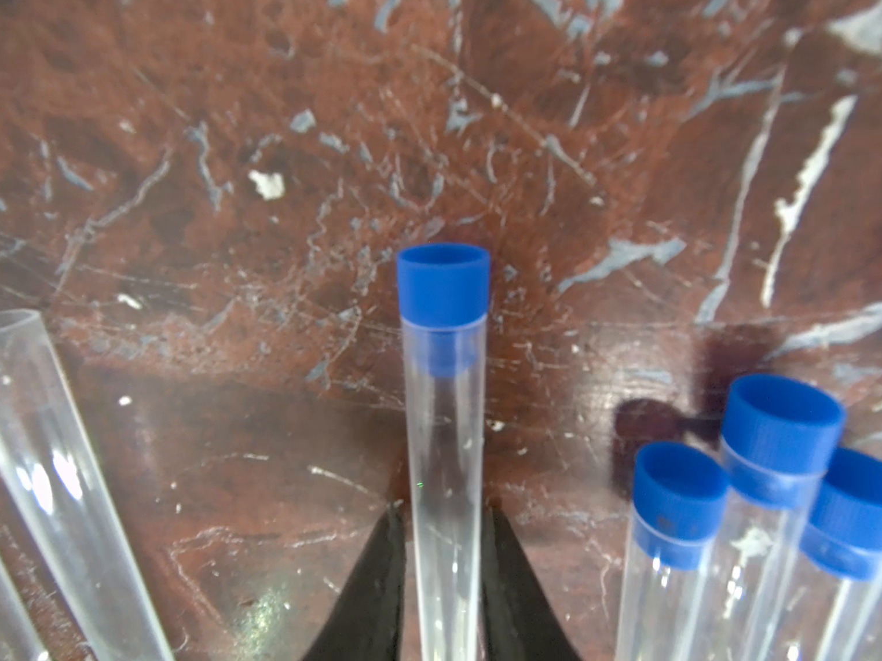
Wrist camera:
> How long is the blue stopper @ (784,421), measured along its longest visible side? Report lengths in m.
In the real world, the longest dimension of the blue stopper @ (784,421) is about 0.022 metres.
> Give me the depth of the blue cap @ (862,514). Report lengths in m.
The distance between the lens and the blue cap @ (862,514) is 0.069 metres.
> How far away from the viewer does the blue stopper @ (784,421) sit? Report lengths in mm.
From where the picture was taken, the blue stopper @ (784,421) is about 65 millimetres away.
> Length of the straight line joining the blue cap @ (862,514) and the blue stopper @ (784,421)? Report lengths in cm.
A string stretched from the blue cap @ (862,514) to the blue stopper @ (784,421) would measure 2.5 centimetres.
